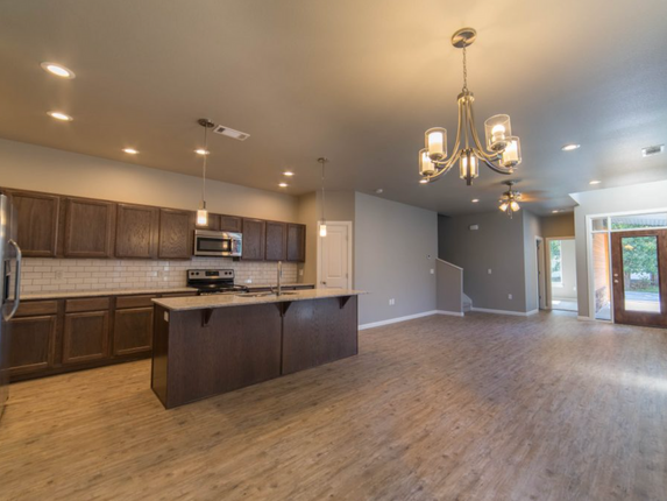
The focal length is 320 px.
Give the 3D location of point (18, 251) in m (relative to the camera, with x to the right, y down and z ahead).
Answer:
(-2.62, 0.00, 2.82)

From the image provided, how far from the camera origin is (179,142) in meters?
4.03

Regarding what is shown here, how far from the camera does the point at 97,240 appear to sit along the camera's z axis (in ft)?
14.5

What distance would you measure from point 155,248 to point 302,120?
3.05 m

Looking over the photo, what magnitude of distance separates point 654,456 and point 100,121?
18.4ft

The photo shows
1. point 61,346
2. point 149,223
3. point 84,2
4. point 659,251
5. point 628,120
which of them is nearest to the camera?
point 84,2

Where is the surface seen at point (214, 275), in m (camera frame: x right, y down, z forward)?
(-1.98, 0.42, 5.49)

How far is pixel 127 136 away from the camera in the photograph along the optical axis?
3.91m

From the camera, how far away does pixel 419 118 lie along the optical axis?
3199mm

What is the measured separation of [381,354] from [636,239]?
245 inches

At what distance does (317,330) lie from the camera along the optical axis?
4119mm

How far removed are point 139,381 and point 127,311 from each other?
1048 mm

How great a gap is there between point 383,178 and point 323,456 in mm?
4229

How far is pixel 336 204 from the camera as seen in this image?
625cm

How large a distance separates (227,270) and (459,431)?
439 centimetres

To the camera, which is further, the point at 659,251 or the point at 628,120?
the point at 659,251

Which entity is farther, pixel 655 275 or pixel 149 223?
pixel 655 275

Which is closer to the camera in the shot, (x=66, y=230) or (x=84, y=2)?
(x=84, y=2)

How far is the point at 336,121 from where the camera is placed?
11.0 feet

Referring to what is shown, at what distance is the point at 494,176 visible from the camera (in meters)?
5.10

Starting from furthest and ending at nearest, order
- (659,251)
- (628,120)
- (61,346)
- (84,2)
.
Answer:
(659,251) > (61,346) > (628,120) > (84,2)

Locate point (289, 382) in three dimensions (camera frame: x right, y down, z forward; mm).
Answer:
(-473, 1454, 3542)

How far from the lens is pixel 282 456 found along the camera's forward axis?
7.18 ft
